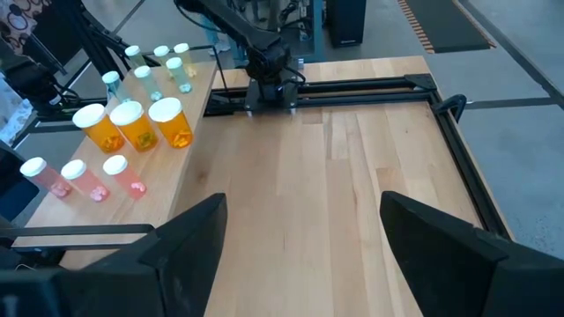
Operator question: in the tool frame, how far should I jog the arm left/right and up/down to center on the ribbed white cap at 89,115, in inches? The gripper should go 11.3 in to the left and 1.3 in down.
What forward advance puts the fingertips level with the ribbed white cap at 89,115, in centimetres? About 30.9 cm.
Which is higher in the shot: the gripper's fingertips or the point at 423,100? In the shot, the point at 423,100 appears higher than the gripper's fingertips.
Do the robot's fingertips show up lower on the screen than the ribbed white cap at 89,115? Yes.
